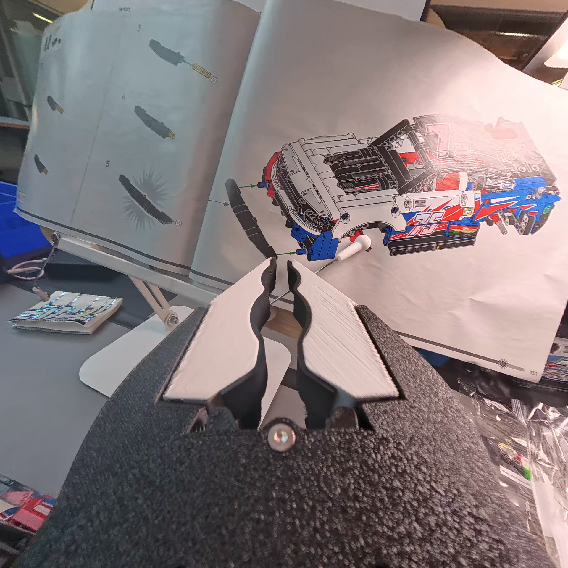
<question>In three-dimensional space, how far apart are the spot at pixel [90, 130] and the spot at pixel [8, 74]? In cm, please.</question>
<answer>around 649.3 cm</answer>
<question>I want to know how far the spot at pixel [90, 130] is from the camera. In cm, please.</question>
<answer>around 20.3 cm</answer>
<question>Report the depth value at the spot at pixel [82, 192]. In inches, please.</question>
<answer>around 8.0 in</answer>
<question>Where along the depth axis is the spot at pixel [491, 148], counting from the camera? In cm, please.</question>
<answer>around 15.5 cm</answer>
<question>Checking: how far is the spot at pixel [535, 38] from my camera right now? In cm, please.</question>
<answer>around 258.7 cm</answer>
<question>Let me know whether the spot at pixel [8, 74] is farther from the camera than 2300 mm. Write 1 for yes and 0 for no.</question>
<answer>1</answer>
